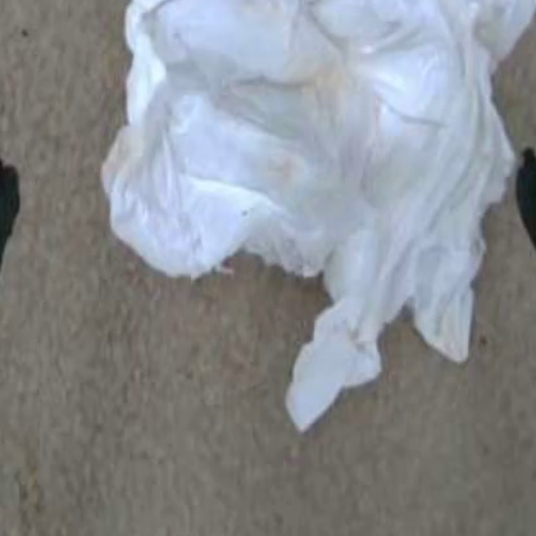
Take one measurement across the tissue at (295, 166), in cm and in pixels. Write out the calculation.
Actual span ≈ 9.5 cm
Edges: (123, 127), (486, 210)
Span in pixels = √((486 − 123)² + (210 − 127)²) = 372 px
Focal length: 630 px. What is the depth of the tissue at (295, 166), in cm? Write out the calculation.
Depth = focal length × actual span / span in pixels = 630 × 9.5 / 372 = 16.1 cm
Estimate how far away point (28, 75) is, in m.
0.189
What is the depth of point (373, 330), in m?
0.158
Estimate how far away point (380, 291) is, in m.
0.158
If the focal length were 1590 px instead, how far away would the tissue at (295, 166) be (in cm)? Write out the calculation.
Depth = focal length × actual span / span in pixels = 1590 × 9.5 / 372 = 40.6 cm
